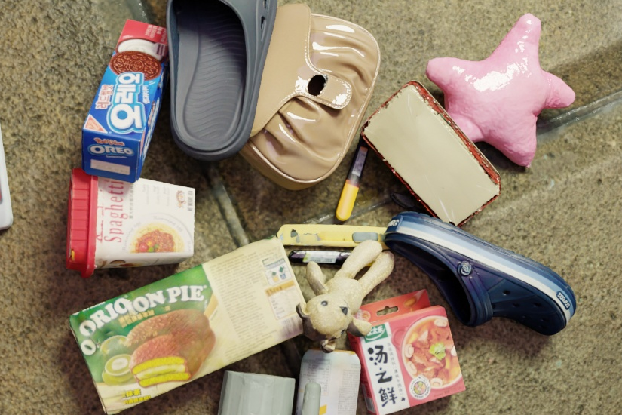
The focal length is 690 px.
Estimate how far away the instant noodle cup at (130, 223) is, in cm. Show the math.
Edges: (67, 223), (194, 222)
Physical span ~ 13.6 cm
Span in pixels = sqrt((194 - 67)**2 + (223 - 222)**2) = 127 px
Depth = focal length * physical span / span in pixels = 690 * 13.6 / 127 = 73.9 cm
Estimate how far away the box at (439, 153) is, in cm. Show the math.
Edges: (384, 102), (481, 210)
Physical span ~ 16.9 cm
Span in pixels = sqrt((481 - 384)**2 + (210 - 102)**2) = 145 px
Depth = focal length * physical span / span in pixels = 690 * 16.9 / 145 = 80.4 cm
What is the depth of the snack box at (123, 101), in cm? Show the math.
Edges: (149, 23), (104, 177)
Physical span ~ 16.8 cm
Span in pixels = sqrt((149 - 104)**2 + (177 - 23)**2) = 160 px
Depth = focal length * physical span / span in pixels = 690 * 16.8 / 160 = 72.5 cm
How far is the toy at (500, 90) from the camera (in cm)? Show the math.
Edges: (530, 14), (525, 166)
Physical span ~ 19.0 cm
Span in pixels = sqrt((530 - 525)**2 + (166 - 14)**2) = 152 px
Depth = focal length * physical span / span in pixels = 690 * 19.0 / 152 = 86.2 cm
